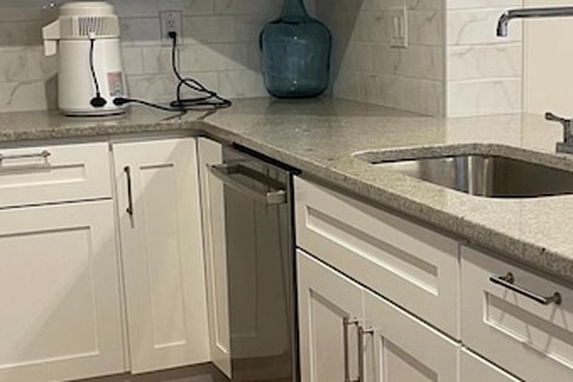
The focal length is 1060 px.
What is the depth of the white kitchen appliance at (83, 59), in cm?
335.7
